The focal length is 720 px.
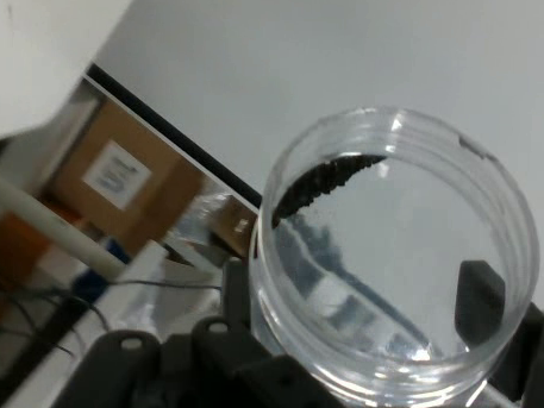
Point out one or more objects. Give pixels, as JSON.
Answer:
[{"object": "jar", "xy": [396, 251]}]

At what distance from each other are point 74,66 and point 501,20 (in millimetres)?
598

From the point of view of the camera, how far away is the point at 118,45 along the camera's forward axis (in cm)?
119.3

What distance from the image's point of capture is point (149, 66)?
119.2cm

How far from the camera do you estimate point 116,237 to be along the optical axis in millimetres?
1433

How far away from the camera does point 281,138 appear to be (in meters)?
1.170

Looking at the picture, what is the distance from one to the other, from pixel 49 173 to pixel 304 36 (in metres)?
0.588

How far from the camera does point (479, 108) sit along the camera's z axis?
1.075m

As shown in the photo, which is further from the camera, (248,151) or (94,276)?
(94,276)

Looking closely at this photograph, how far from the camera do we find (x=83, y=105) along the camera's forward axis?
129.1 centimetres

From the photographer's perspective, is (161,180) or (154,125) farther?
(161,180)

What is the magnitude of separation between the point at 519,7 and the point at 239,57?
0.414 meters

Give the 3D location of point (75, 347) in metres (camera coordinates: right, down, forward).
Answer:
(-0.248, 0.182, 0.900)

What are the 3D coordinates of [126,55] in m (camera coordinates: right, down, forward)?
(-0.242, -0.248, 1.195)

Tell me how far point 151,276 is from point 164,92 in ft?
1.014

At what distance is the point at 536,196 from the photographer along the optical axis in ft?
3.599

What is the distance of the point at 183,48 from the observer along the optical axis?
46.11 inches

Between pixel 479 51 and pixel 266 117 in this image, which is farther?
pixel 266 117
